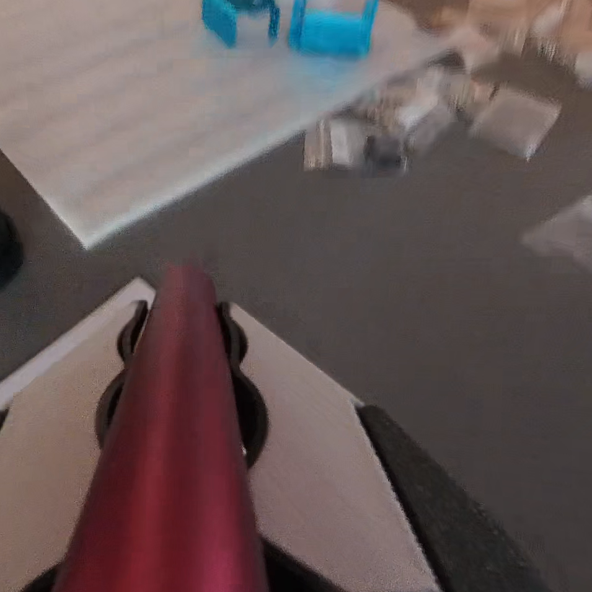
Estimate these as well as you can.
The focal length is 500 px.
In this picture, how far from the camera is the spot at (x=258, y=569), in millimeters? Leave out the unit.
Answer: 54
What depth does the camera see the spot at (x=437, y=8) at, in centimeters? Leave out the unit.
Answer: 45.4
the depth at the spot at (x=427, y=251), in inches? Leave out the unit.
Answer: 11.8
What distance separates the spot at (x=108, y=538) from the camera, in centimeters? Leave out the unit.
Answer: 5.1
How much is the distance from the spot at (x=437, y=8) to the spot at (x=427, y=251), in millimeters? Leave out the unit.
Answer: 252
